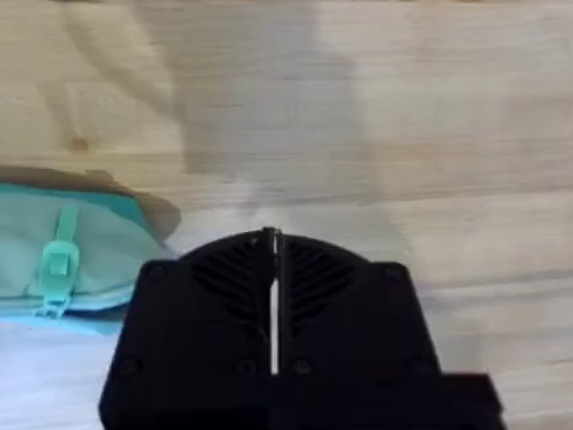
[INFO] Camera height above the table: 11.4in
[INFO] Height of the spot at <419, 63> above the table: 0.0in
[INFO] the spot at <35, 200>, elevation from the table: 1.2in
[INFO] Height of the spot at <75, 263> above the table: 3.0in
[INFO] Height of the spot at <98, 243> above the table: 2.3in
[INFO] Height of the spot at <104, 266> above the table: 2.8in
